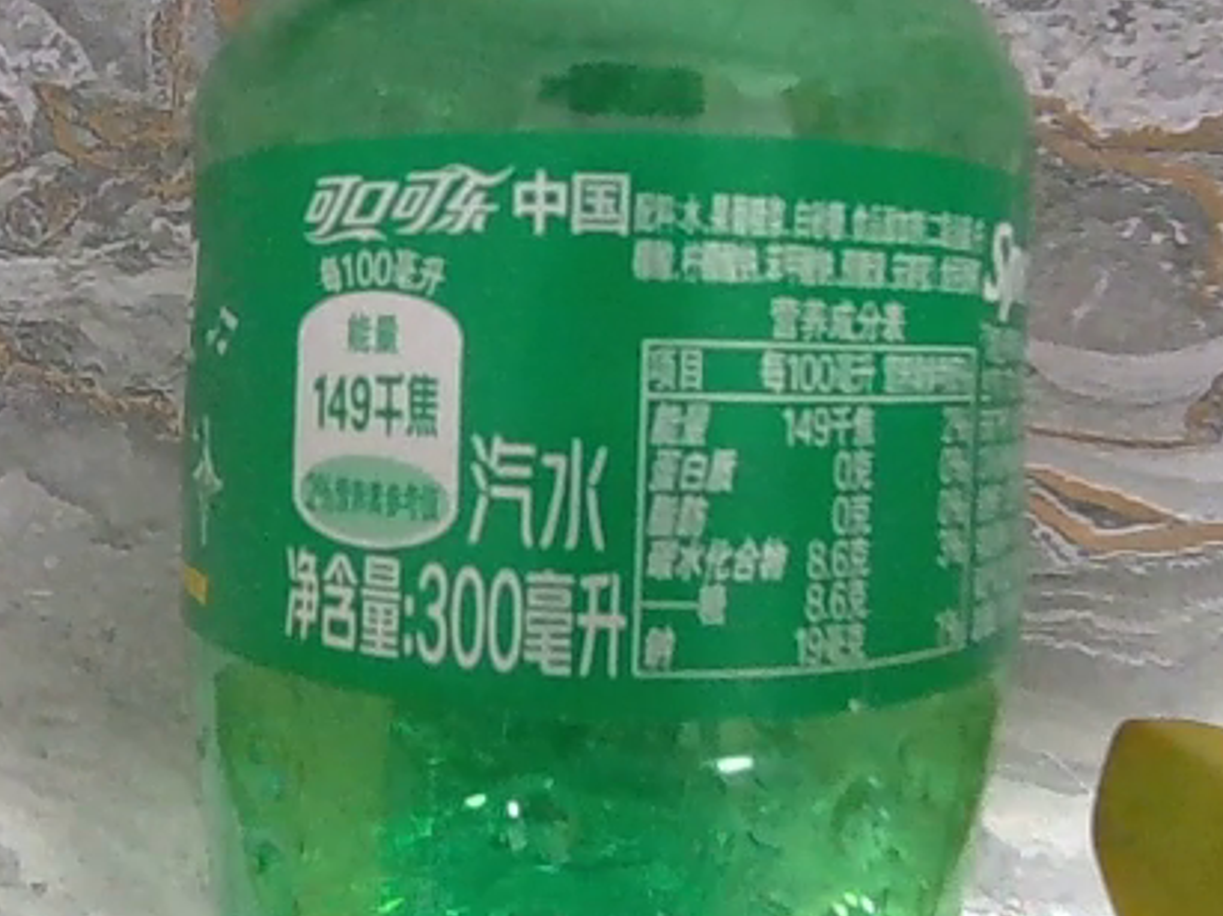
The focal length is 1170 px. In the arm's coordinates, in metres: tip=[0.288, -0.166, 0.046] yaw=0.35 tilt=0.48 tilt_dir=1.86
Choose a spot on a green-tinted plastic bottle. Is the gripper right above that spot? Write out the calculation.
Green-tinted plastic bottle: at (602, 388)
Spot straight below the gripper: (513, 794)
Offset right in the picture ≈ 0.005 m
Offset up in the picture ≈ 0.032 m
Picture right, in the arm's axes = (cos(yaw), sin(yaw)) = (cos(0.35), sin(0.35)) = (0.939, 0.343)
Picture up, in the arm's axes = (-sin(yaw), cos(yaw)) = (-0.343, 0.939)
Move = offset right × picture right + offset up × picture up = 0.005 × (0.939, 0.343) + 0.032 × (-0.343, 0.939) = (-0.006, 0.032) m
New position = tip + move = (0.288, -0.166) + (-0.006, 0.032) = (0.282, -0.134) m
Length of the move = √((-0.006)² + 0.032²) = 0.033 m
Lined up (within 0.02 m)? 0.033 ≥ 0.02, so no
